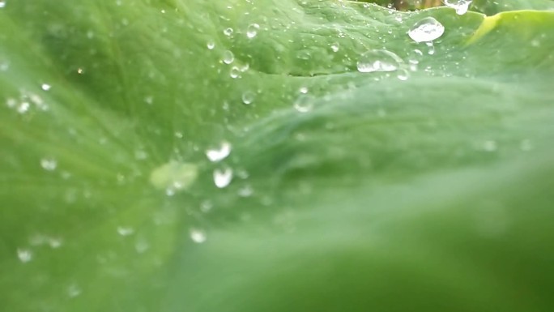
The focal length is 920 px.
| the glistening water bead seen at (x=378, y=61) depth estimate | 9.8 inches |
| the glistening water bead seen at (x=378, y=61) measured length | 0.5 inches |
